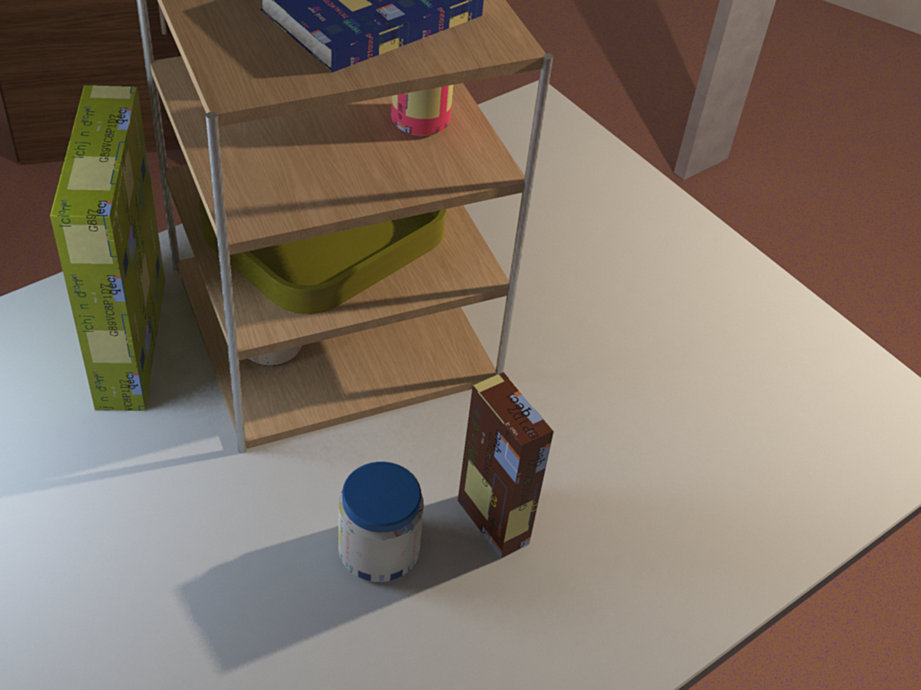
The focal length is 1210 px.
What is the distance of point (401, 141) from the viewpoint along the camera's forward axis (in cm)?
126.1

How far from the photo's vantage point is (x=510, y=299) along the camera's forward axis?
4.436 ft

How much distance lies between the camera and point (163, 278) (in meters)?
1.517

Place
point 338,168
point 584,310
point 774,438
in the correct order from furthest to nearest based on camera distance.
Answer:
point 584,310
point 774,438
point 338,168

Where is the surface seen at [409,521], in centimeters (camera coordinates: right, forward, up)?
(-5.1, 120.4, -17.6)

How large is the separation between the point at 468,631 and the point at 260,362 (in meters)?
0.415

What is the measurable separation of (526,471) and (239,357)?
322mm

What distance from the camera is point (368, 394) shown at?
1419mm

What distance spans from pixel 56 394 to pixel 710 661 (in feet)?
2.587

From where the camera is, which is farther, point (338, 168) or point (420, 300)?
point (420, 300)

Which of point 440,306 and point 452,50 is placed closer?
point 452,50

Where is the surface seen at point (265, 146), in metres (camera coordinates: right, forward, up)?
(-0.200, 1.238, 0.204)

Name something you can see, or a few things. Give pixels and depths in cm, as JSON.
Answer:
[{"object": "box", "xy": [503, 464], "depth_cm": 120.0}]

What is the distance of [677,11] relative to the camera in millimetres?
3737

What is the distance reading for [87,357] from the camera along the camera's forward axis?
1.320 m

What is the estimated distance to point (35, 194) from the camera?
9.671 ft

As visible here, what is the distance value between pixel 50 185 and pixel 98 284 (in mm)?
1879

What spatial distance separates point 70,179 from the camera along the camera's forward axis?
3.955 feet
